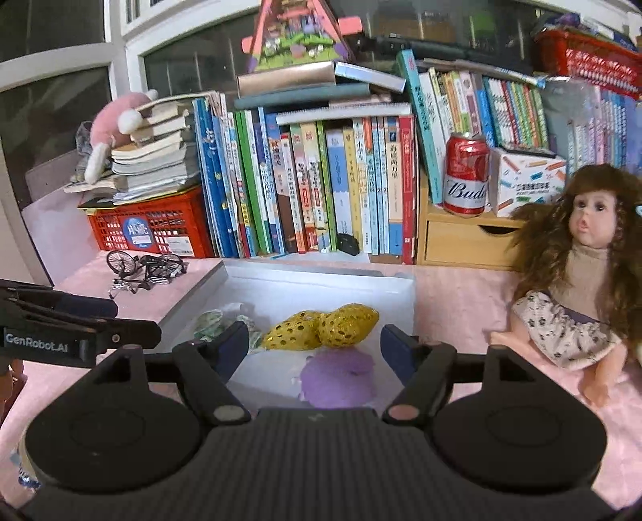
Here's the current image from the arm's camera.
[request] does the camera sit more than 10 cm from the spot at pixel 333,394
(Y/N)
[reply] Y
